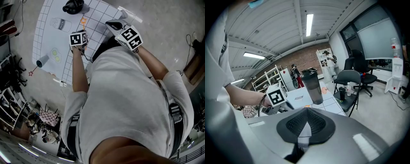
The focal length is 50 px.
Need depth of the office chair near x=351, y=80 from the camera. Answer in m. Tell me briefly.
The office chair near x=351, y=80 sits 0.64 m from the camera.
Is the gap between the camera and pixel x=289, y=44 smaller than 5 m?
Yes
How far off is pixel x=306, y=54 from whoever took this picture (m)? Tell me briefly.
The depth of pixel x=306, y=54 is 3.04 m.
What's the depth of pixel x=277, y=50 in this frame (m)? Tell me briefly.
The camera sees pixel x=277, y=50 at a depth of 2.46 m.
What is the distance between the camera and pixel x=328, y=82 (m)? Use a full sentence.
Seen from the camera, pixel x=328, y=82 lies at a depth of 2.59 m.
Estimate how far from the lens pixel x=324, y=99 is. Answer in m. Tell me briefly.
The image puts pixel x=324, y=99 at a depth of 0.29 m.
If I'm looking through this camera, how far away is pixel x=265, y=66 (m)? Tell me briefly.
Pixel x=265, y=66 sits 2.99 m from the camera.
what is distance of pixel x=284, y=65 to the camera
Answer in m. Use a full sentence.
In this image, the depth of pixel x=284, y=65 is roughly 3.17 m.
